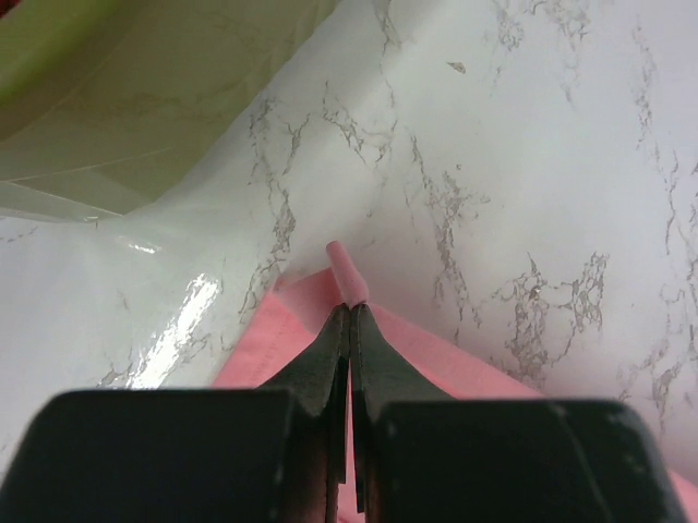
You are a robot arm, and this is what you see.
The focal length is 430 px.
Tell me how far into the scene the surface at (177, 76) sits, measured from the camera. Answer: 12.6 cm
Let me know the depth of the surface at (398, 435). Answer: 3.3 cm
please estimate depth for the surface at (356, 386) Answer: 8.1 cm
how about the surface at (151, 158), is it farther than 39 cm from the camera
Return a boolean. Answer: False
